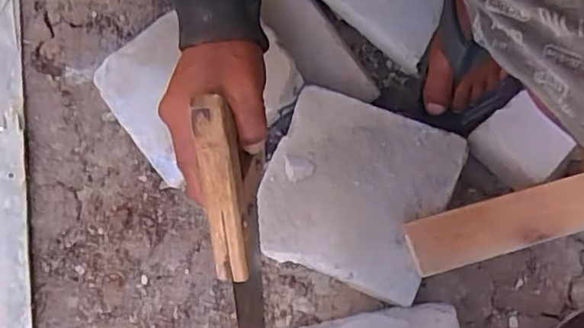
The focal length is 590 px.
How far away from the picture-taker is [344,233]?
2.085 feet

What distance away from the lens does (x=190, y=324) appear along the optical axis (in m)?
0.710

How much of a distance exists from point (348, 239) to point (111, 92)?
302 mm

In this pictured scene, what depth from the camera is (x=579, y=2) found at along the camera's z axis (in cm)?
31.7

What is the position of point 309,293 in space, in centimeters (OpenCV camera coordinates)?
(2.0, 15.4, 70.7)

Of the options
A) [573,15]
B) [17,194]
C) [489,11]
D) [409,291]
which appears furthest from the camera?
[17,194]

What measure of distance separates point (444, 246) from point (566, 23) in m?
0.309

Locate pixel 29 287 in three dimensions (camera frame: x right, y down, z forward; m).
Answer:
(-0.307, 0.144, 0.691)

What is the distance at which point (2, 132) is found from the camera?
0.708 metres

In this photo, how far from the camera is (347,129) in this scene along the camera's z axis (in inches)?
26.28

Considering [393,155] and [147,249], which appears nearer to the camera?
[393,155]

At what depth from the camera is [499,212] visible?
0.594m

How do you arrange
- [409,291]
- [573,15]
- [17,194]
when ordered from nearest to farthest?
[573,15] → [409,291] → [17,194]

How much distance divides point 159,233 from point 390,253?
290 mm

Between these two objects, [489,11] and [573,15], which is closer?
[573,15]

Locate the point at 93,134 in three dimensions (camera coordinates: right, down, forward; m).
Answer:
(-0.250, -0.037, 0.746)

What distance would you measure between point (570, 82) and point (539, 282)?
0.443 m

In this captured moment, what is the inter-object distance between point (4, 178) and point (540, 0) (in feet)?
2.019

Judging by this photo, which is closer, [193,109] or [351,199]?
[193,109]

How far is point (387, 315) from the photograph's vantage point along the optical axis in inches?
24.54

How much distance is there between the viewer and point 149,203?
2.430 ft

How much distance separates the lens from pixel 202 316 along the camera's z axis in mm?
713

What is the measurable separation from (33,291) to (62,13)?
35.0 centimetres
